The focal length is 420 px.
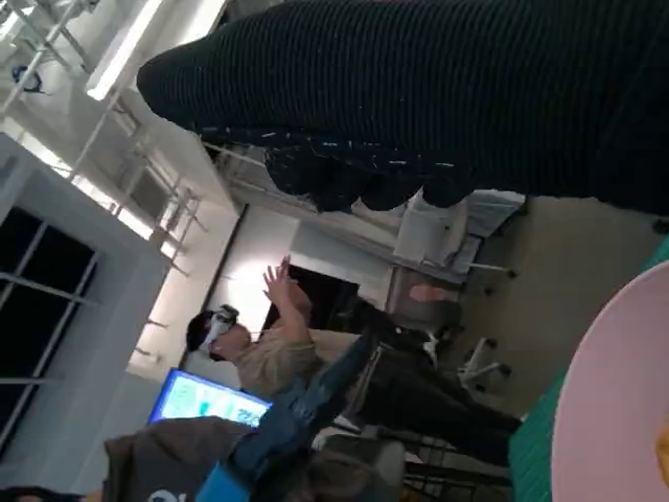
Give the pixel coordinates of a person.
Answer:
(272, 345)

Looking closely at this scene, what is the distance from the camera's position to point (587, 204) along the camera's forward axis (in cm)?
223.9
